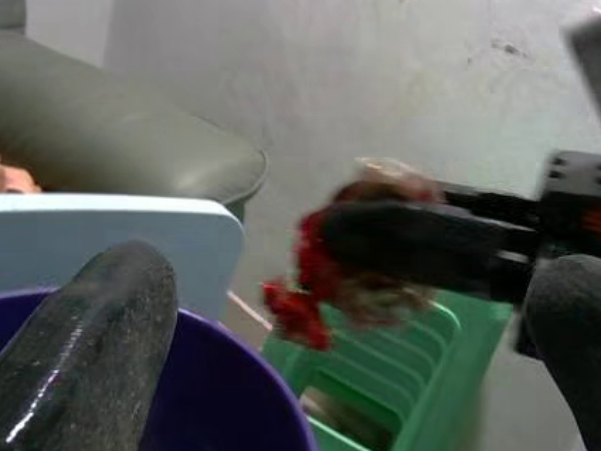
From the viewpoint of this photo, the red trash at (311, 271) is 21.9 cm away.
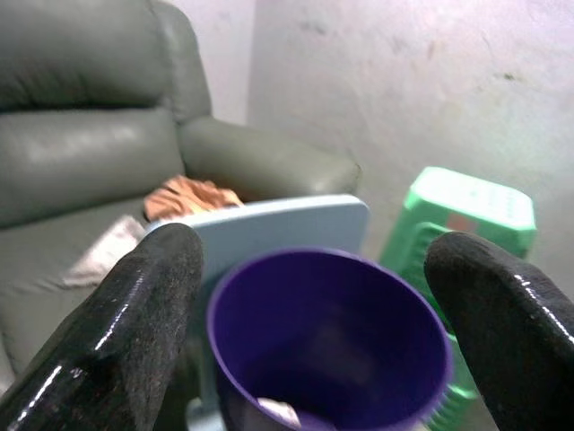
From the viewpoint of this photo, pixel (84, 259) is 75.0 cm away.
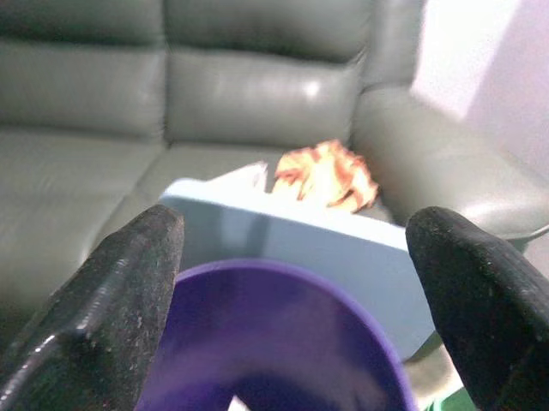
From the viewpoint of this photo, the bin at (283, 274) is 39.9 cm away.
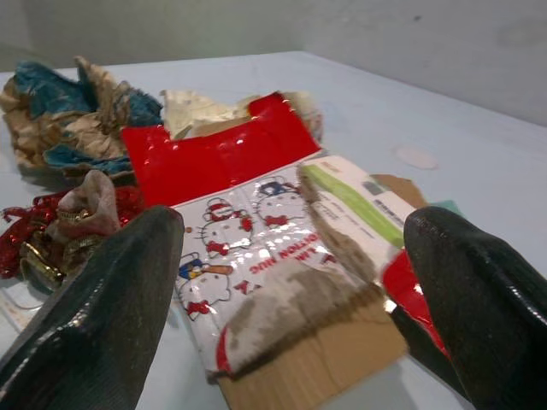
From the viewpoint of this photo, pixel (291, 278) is 16.3 cm away.
